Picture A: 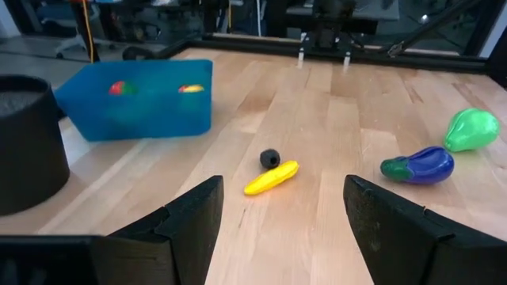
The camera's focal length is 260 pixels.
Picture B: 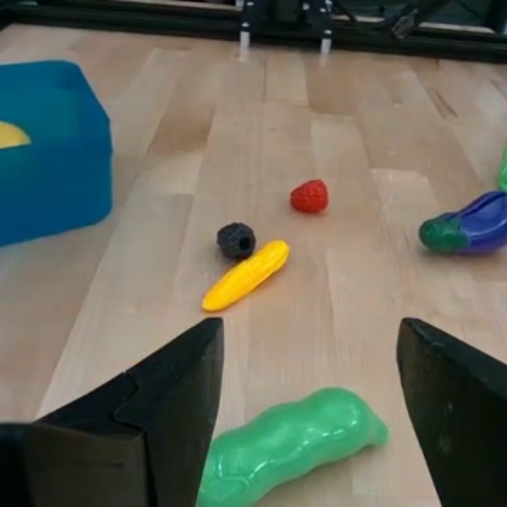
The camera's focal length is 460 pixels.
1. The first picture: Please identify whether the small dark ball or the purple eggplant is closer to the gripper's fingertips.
The small dark ball.
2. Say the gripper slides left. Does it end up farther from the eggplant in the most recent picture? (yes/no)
Yes.
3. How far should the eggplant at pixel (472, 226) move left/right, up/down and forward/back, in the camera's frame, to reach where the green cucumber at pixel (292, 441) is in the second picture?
4.7 inches left / 3.6 inches down / 4.5 inches back.
